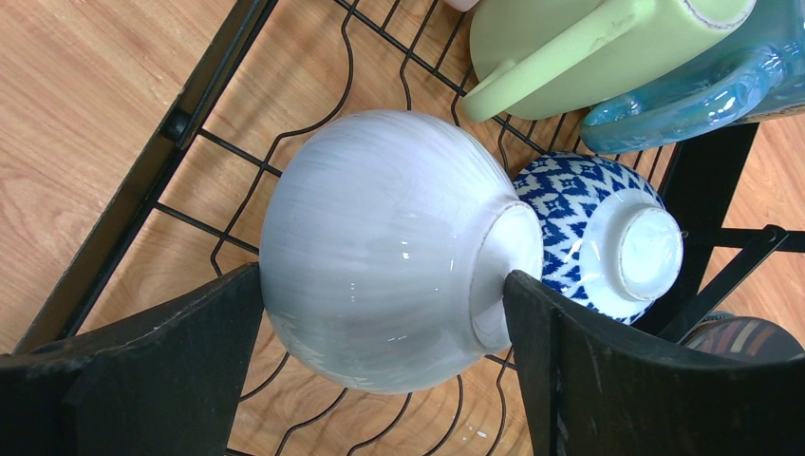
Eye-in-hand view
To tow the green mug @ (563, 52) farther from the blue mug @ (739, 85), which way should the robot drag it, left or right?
Left.

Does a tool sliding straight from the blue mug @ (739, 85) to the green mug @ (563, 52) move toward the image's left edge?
Yes.

